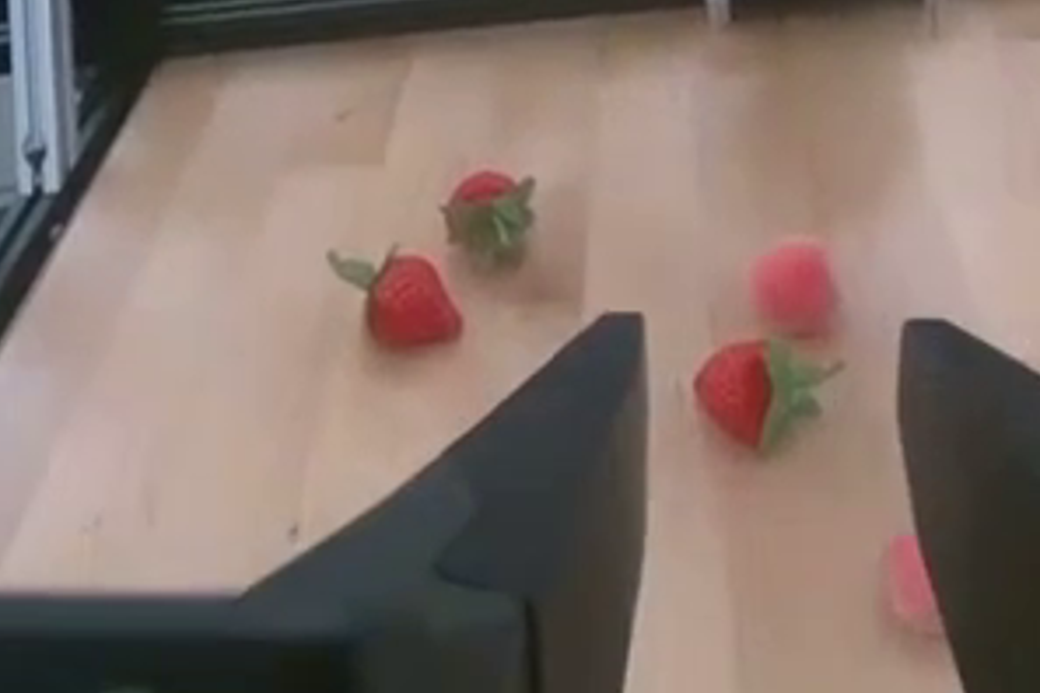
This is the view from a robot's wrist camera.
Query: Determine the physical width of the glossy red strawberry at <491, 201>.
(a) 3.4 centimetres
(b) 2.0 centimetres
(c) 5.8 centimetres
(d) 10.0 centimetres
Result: (a) 3.4 centimetres
